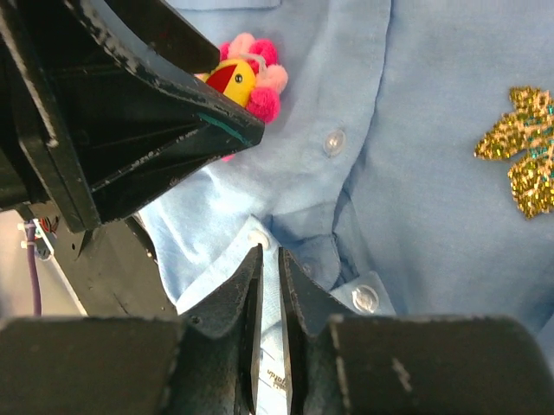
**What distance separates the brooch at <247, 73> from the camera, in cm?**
About 16.8 cm from the camera.

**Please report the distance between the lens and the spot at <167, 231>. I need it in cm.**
It's 22.3 cm away.

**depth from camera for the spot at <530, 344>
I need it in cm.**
Depth: 3.2 cm.

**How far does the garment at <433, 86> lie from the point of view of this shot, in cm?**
The depth is 12.9 cm.

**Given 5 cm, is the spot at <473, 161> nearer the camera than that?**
no

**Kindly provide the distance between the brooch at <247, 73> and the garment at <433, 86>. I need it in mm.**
Around 86 mm.

